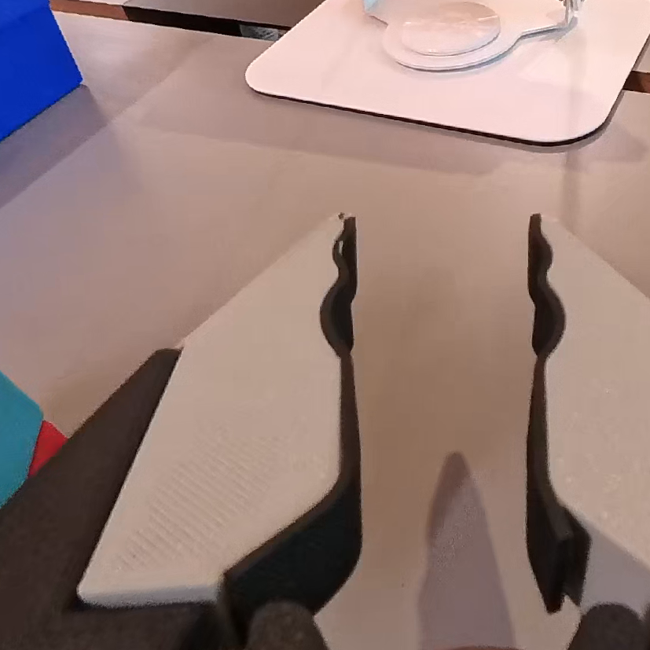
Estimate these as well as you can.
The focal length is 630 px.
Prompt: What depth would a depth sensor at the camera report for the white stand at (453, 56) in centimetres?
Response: 35.0

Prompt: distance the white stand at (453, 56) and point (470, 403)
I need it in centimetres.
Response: 22.7

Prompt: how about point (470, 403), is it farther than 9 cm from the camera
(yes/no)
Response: yes

